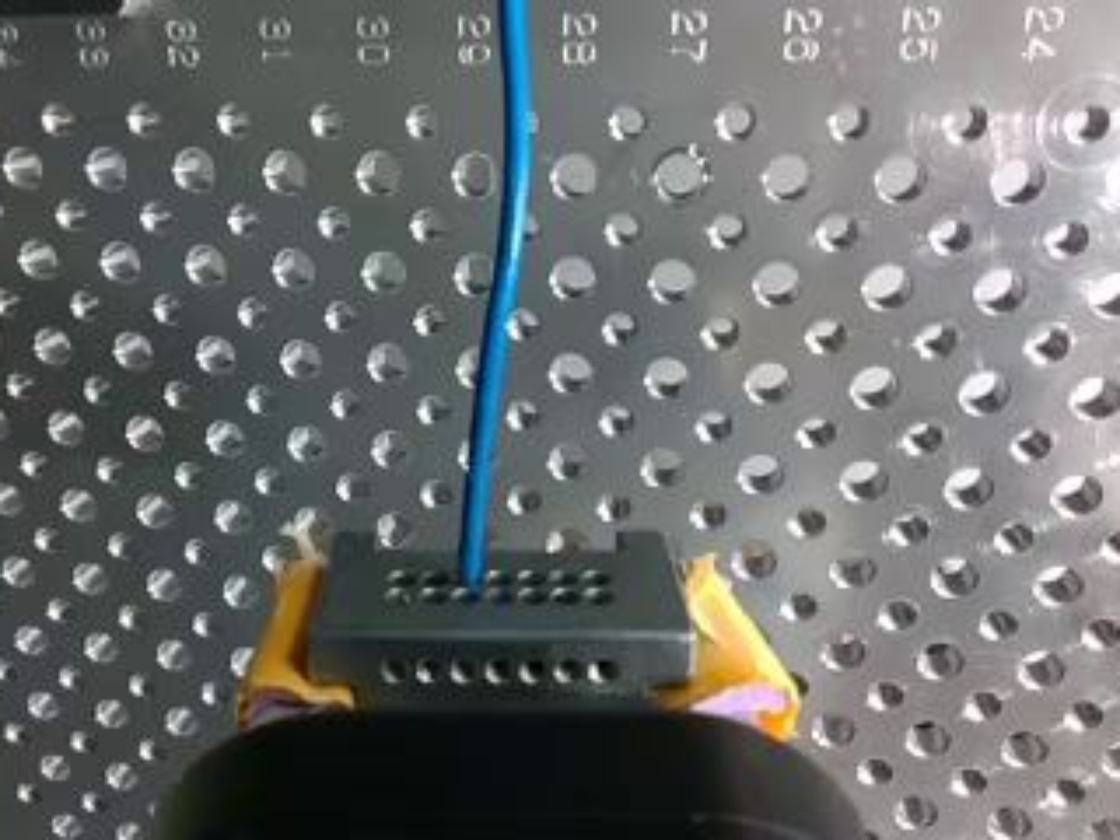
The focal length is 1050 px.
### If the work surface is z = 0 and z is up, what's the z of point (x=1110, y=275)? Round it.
~0 cm

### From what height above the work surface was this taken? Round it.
~21 cm

